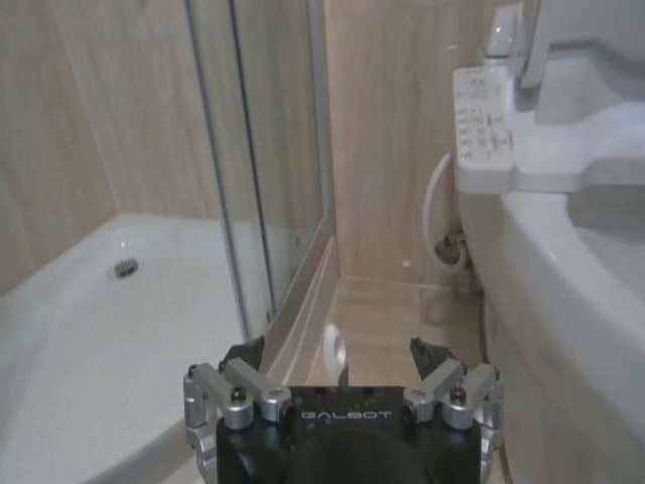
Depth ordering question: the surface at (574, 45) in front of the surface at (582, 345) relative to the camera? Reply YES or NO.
NO.
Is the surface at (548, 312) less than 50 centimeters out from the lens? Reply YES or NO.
YES.
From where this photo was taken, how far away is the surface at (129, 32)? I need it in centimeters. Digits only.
98.6
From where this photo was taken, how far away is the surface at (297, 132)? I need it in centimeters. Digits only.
76.6
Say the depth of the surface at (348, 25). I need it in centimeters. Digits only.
78.2
